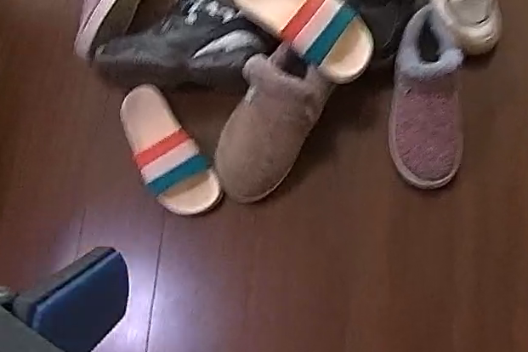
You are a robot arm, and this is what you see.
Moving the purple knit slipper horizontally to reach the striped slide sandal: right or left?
left
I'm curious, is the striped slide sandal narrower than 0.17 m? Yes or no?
yes
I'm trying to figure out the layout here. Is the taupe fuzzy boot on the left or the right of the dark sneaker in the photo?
right
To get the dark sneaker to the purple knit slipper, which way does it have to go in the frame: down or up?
down
